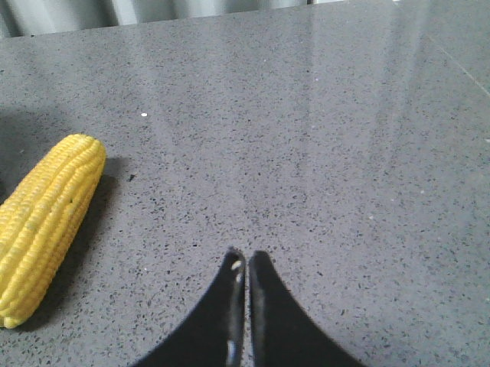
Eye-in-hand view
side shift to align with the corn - left by 13 centimeters
